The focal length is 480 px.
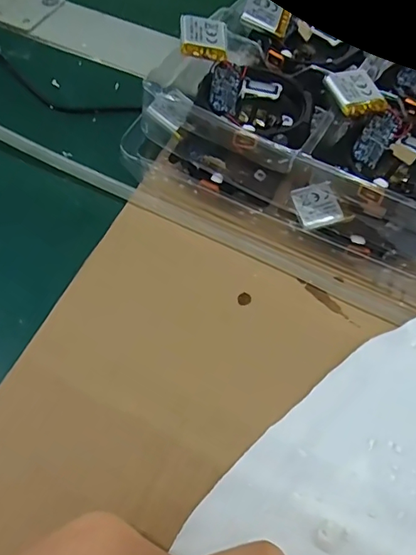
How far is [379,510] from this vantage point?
164mm

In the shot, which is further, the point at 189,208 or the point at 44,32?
the point at 44,32

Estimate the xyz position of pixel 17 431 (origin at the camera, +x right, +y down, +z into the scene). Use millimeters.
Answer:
(-71, 57, 178)

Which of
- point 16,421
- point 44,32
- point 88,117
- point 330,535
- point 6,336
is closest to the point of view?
point 330,535

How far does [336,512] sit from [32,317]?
13.8cm

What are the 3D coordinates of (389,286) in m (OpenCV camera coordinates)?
(0.080, 0.004, 0.210)

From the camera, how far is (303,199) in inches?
8.24

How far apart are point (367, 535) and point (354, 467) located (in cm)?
2.1

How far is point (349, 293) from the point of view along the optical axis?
0.684 ft

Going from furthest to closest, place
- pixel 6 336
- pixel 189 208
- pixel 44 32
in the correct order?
1. pixel 44 32
2. pixel 189 208
3. pixel 6 336

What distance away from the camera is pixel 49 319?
0.661 feet

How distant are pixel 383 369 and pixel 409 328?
0.069ft

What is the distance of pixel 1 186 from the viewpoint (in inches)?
9.55

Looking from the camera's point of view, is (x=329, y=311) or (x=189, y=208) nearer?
(x=329, y=311)

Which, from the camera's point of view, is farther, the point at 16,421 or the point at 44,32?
the point at 44,32

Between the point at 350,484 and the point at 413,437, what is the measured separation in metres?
0.030

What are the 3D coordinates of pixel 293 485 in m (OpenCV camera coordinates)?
(0.030, 0.072, 0.167)

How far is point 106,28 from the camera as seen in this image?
0.306m

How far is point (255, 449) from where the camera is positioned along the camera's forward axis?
174mm

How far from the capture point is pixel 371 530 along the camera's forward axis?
0.526 ft

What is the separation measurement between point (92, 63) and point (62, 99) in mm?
36

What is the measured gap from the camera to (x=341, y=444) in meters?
0.174
